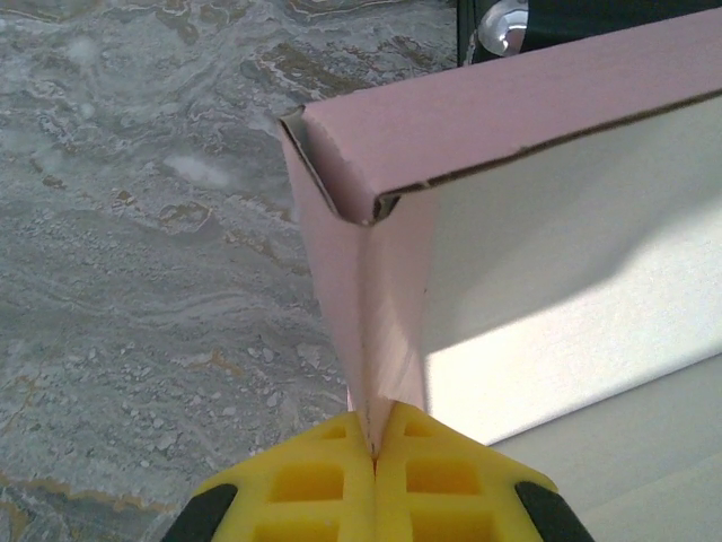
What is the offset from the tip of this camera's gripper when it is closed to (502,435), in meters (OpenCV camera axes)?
(0.047, 0.023, 0.062)

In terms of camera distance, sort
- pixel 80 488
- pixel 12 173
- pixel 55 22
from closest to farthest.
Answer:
pixel 80 488
pixel 12 173
pixel 55 22

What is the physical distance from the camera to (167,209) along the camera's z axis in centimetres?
19.5

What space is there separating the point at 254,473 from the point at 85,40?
0.900 ft

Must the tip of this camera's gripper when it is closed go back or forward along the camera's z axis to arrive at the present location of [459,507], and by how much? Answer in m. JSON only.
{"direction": "back", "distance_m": 0.035}

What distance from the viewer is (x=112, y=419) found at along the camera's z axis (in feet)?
0.507

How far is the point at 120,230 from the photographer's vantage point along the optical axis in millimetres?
189

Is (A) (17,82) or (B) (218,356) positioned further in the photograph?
(A) (17,82)

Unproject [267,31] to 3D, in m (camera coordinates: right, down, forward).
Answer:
(-0.057, -0.138, 0.253)

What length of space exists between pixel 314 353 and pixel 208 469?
0.053 meters

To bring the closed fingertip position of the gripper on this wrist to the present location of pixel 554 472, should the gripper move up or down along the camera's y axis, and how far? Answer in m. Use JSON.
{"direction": "down", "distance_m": 0.034}

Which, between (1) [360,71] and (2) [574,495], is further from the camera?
(1) [360,71]

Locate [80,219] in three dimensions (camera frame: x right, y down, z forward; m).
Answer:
(-0.124, -0.023, 0.190)

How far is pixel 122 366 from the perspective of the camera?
16.3 centimetres

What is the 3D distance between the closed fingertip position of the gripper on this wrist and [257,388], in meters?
0.081

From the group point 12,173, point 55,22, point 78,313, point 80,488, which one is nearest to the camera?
point 80,488

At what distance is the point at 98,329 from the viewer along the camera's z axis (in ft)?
0.555

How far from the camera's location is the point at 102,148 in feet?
0.684

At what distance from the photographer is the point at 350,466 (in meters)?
0.068

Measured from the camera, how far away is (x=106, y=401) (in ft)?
0.516

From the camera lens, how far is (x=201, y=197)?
0.652 feet

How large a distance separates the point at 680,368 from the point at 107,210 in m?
0.245

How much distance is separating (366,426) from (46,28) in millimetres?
293

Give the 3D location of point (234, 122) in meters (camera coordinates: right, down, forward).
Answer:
(-0.066, -0.074, 0.220)

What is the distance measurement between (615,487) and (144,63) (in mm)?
289

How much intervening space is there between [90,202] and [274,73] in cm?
11.3
